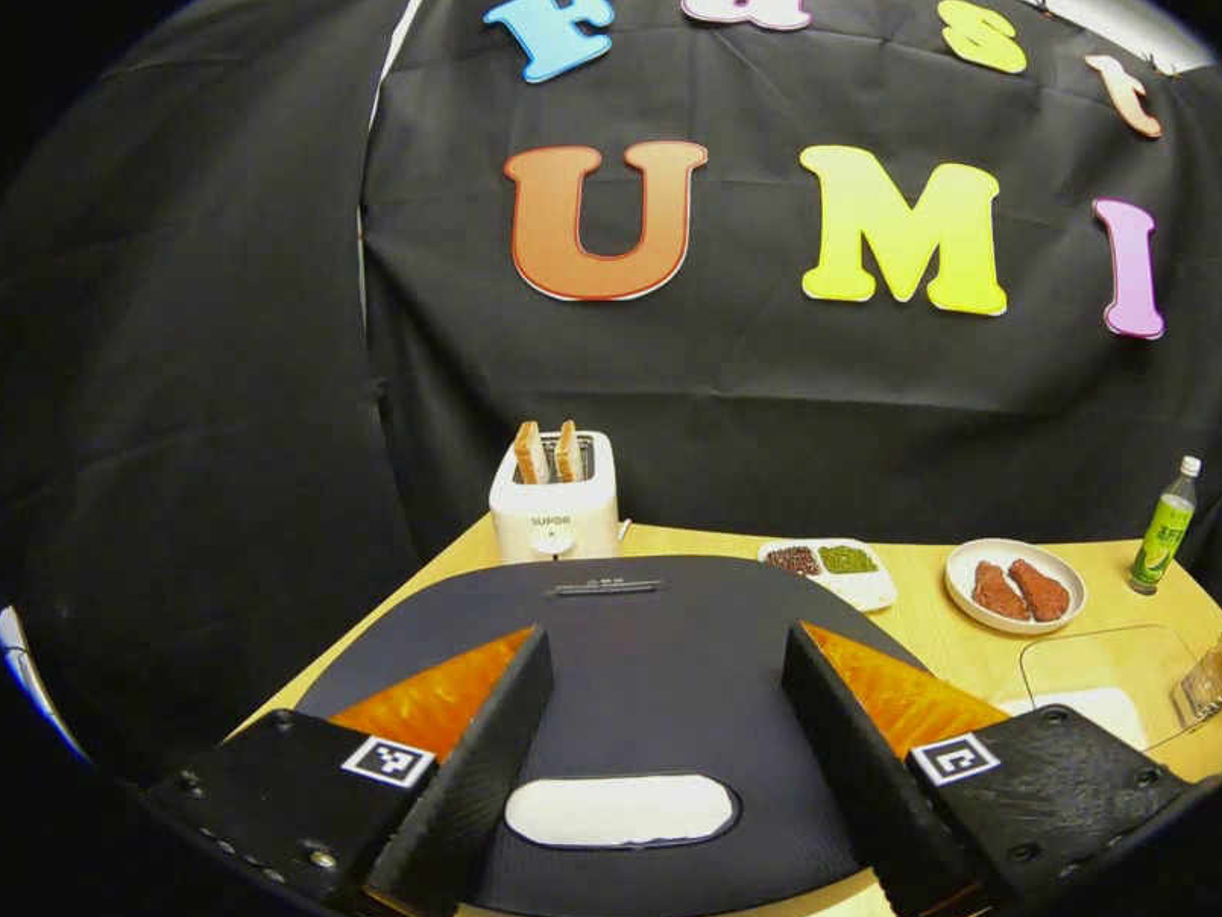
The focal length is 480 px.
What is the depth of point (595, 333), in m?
0.672
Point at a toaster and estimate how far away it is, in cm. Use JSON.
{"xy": [553, 516], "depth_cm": 42.7}
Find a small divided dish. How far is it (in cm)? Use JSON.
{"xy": [870, 589], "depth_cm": 49.7}
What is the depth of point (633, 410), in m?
0.704
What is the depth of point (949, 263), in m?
0.600
